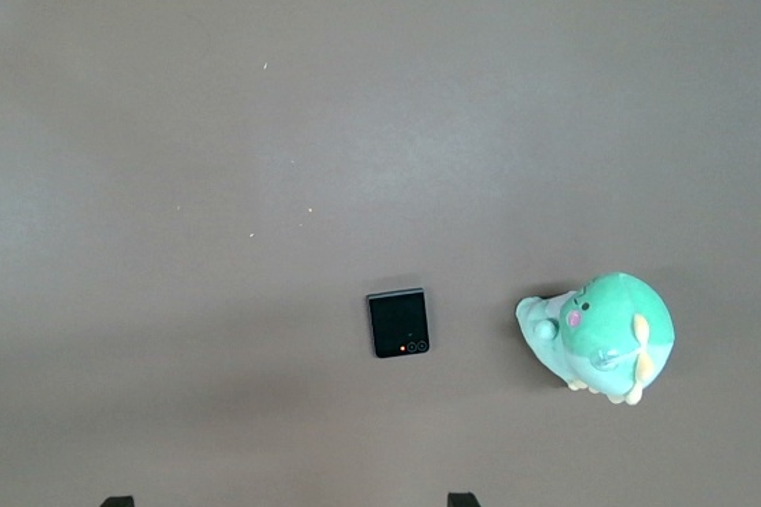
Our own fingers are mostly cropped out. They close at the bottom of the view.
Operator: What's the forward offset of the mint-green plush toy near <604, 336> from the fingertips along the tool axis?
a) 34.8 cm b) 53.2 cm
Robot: a) 34.8 cm
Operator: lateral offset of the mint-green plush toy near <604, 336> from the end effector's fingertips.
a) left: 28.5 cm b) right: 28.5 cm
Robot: b) right: 28.5 cm
